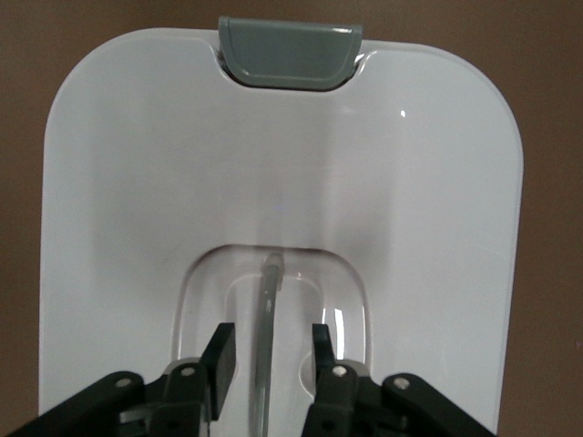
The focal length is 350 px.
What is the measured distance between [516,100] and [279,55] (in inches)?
10.01

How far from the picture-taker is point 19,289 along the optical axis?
333mm

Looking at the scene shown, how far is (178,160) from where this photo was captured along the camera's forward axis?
16.5cm

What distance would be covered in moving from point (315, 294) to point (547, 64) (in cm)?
30.1

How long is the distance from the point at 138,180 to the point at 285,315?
0.313 ft

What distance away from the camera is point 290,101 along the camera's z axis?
0.159m

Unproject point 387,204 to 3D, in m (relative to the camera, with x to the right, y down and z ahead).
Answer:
(0.043, -0.008, 0.162)

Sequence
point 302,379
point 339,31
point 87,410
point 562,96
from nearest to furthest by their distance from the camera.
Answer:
point 87,410 → point 339,31 → point 302,379 → point 562,96

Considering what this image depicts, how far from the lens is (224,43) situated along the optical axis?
0.152 m

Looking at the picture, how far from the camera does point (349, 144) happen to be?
0.160 m

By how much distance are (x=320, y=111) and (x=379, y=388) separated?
0.376 ft

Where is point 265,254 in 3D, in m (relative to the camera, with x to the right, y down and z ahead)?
(-0.014, 0.015, 0.168)

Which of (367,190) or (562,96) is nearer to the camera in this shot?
(367,190)

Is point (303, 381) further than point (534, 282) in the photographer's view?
No

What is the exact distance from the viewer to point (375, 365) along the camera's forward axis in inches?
6.57

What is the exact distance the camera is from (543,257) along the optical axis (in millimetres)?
317

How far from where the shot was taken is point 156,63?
16.0 centimetres

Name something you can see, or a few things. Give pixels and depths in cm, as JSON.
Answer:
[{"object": "handle", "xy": [266, 319], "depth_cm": 17.0}]
